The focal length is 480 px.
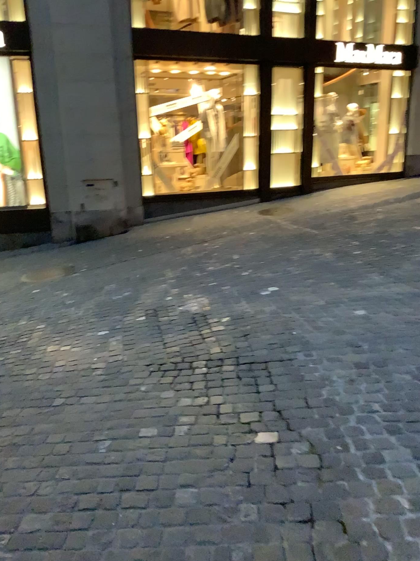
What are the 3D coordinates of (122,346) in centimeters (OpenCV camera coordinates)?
(-68, 51, 375)

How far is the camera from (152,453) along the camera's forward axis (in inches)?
90.5

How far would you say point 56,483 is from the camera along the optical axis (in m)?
2.15

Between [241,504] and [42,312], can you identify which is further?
[42,312]

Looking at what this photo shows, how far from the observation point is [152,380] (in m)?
3.11

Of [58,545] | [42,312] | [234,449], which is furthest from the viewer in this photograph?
[42,312]

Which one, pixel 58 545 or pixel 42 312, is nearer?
pixel 58 545

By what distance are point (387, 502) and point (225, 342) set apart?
1902 millimetres

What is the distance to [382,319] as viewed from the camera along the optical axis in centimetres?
366

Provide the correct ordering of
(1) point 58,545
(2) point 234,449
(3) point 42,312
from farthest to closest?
(3) point 42,312 > (2) point 234,449 > (1) point 58,545

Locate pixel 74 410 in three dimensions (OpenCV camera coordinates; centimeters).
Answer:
(-79, 76, 283)

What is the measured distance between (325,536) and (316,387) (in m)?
1.12

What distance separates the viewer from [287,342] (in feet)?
11.4

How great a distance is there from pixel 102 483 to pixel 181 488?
362 millimetres

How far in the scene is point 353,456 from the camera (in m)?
2.12

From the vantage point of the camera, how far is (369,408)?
2491mm

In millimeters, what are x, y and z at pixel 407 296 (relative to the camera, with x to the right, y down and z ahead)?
(1669, 134, 4077)

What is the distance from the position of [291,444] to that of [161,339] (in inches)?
68.7

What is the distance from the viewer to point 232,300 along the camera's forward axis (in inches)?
178

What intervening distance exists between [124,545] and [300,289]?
315cm

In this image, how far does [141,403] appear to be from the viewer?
9.26 ft

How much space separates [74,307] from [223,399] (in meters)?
2.56
